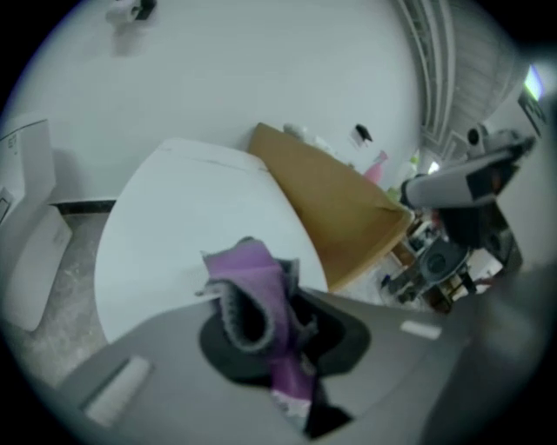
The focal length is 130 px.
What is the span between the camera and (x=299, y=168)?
400mm

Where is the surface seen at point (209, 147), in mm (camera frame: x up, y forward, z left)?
(285, 422, 265)

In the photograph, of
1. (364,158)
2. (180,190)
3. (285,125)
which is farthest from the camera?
(364,158)

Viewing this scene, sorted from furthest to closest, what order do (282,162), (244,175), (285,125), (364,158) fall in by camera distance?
(364,158), (285,125), (282,162), (244,175)

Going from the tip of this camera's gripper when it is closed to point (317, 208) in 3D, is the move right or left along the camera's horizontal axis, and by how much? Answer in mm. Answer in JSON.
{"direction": "right", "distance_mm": 97}

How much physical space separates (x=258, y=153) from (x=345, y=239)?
55.8 cm

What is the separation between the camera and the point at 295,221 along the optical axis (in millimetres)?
316

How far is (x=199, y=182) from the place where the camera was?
0.255 metres

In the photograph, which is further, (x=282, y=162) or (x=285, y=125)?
(x=285, y=125)

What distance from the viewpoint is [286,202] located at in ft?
1.212

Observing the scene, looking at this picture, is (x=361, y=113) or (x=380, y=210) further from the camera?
(x=361, y=113)

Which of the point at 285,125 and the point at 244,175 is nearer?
the point at 244,175

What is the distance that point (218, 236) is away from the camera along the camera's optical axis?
0.610 ft

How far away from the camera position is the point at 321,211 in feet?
1.118

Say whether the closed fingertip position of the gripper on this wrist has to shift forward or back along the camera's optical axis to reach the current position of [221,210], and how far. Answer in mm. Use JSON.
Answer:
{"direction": "forward", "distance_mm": 118}

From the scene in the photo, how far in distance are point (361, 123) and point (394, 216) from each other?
4.263 ft

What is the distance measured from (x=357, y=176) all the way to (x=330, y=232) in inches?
5.97

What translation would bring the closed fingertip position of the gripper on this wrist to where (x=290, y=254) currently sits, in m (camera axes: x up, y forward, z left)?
(-0.003, 0.116, -0.011)

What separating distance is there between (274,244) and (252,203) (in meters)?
0.114

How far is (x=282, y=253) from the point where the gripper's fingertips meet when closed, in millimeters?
109

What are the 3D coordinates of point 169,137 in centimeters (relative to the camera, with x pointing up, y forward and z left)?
(41.4, 45.9, 53.7)

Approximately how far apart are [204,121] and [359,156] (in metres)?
1.542

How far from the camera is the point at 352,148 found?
1.122 meters

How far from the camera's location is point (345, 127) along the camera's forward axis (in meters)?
0.904

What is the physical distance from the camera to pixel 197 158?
0.324 m

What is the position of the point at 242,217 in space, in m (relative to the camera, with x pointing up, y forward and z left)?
(0.009, 0.242, 0.070)

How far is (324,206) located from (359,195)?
0.314 ft
